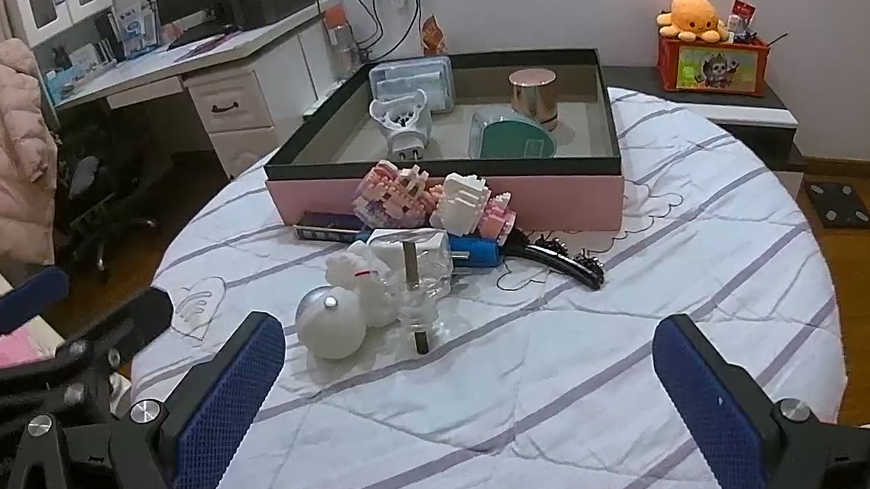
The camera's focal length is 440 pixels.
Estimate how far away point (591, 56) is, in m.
0.459
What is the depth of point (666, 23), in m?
1.120
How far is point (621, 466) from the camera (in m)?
0.169
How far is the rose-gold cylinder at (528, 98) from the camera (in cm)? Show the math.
Physical size ≈ 4.4 cm
Edges: (511, 98), (557, 98)
Size in the image = 557 − 511 = 46 px
Depth = focal length × physical size ÷ size in the image = 440 × 4.4 ÷ 46 = 42.1 cm
